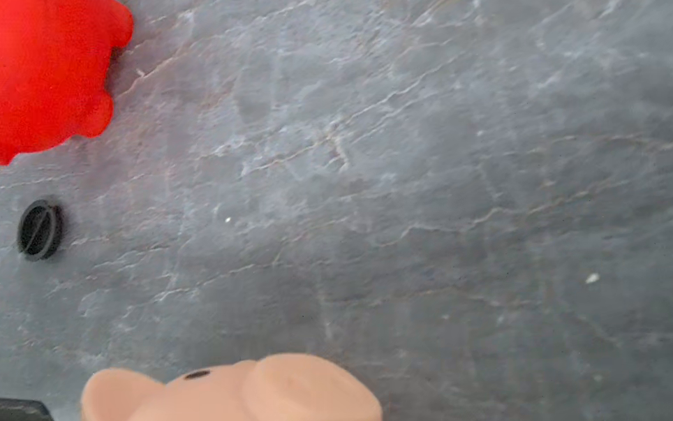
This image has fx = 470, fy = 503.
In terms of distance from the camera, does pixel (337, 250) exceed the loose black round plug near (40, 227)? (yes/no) no
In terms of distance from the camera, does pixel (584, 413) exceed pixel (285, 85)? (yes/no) no
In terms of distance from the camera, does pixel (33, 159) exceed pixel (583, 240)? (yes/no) yes
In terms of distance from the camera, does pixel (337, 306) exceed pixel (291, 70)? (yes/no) no
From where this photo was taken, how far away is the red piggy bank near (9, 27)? 18.7cm
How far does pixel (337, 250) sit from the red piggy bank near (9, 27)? 17.0cm
